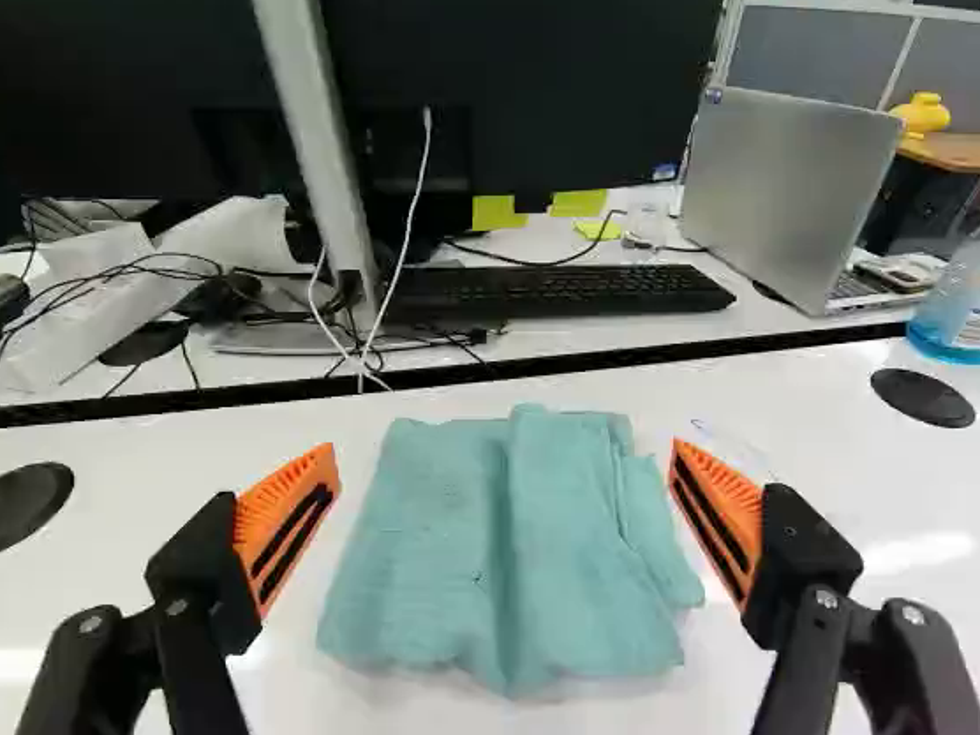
> Let me know whether the folded green towel exceeds 0.1 metres in width. (yes/no)
Yes.
> So which is further, the folded green towel or the laptop?
laptop
> What's the as-the-crow-flies distance from the keyboard to the laptop, in meters? No need to be exact. Number only.
0.32
